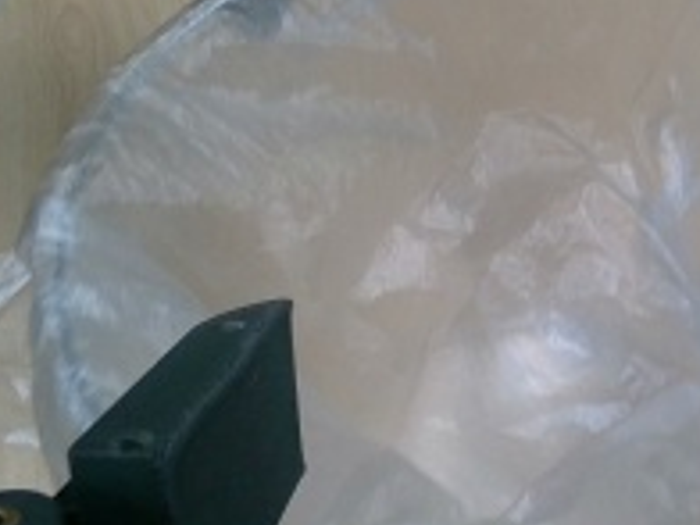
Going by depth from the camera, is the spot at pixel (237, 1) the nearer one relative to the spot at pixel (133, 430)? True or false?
false
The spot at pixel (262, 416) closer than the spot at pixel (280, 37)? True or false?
true
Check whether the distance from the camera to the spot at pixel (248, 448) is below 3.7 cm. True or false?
false
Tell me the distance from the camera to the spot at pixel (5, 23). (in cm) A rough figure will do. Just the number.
48
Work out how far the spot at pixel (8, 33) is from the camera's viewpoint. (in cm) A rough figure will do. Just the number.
47
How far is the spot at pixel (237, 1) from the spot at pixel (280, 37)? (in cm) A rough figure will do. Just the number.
1
